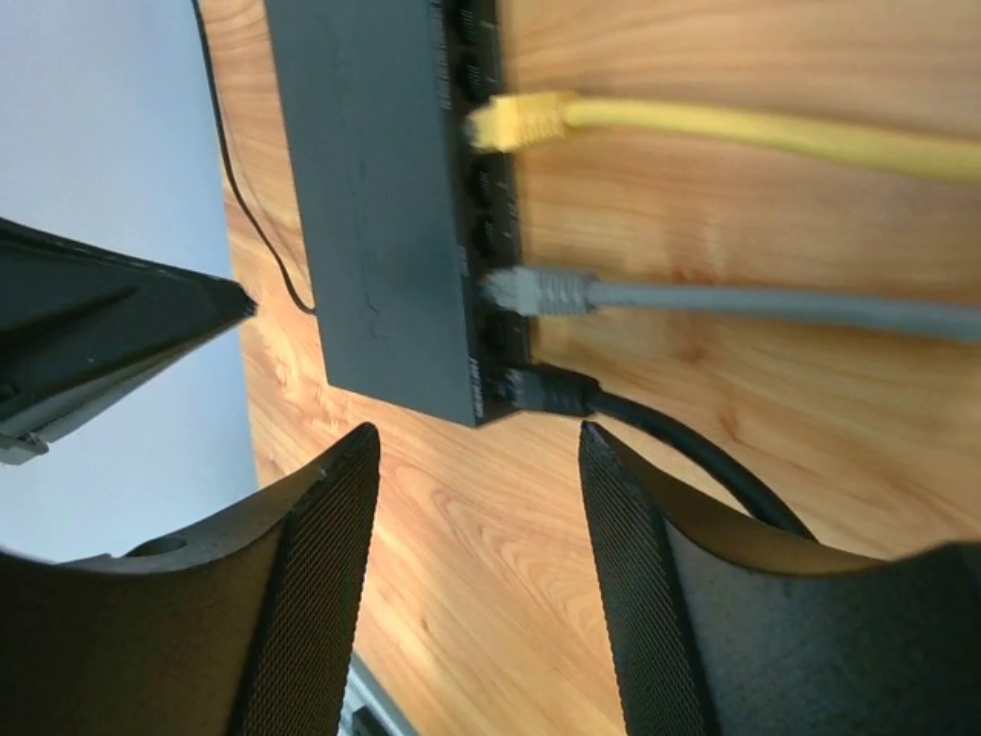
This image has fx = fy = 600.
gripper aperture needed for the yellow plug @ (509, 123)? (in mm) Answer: 12 mm, roughly.
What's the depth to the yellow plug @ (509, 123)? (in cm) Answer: About 15 cm.
